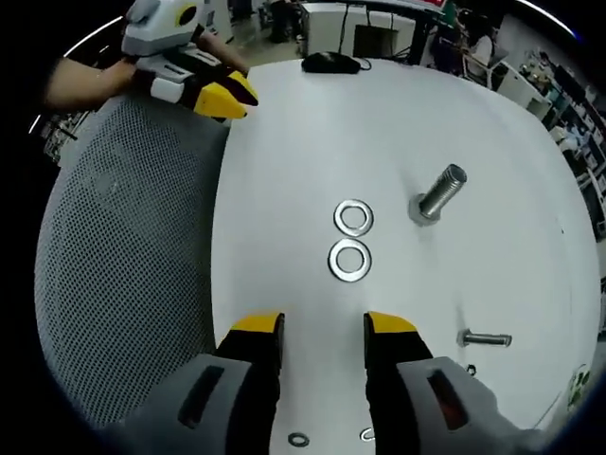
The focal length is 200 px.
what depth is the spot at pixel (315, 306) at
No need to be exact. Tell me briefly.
The depth of the spot at pixel (315, 306) is 15 centimeters.
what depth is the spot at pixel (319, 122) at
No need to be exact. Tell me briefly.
The depth of the spot at pixel (319, 122) is 23 centimeters.
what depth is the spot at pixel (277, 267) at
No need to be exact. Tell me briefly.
The depth of the spot at pixel (277, 267) is 16 centimeters.
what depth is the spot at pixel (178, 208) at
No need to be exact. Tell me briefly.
The depth of the spot at pixel (178, 208) is 16 centimeters.
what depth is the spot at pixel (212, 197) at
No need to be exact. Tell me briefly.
The depth of the spot at pixel (212, 197) is 20 centimeters.
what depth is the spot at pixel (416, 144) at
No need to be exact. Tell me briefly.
The depth of the spot at pixel (416, 144) is 21 centimeters.
